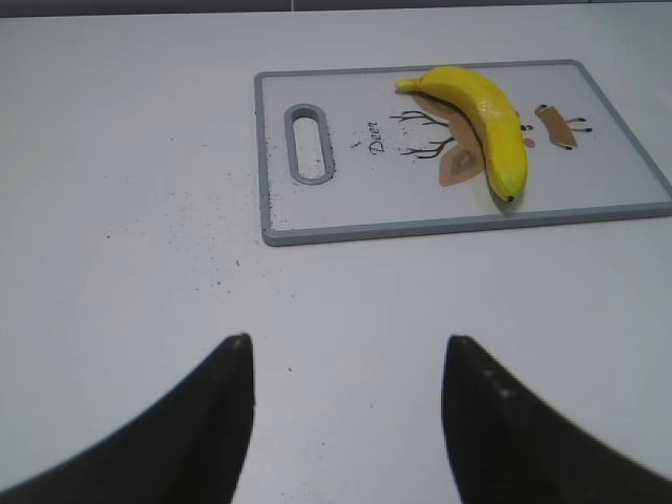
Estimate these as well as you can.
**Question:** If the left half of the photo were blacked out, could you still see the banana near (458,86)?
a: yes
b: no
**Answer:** a

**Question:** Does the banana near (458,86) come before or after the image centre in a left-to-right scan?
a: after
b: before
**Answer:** a

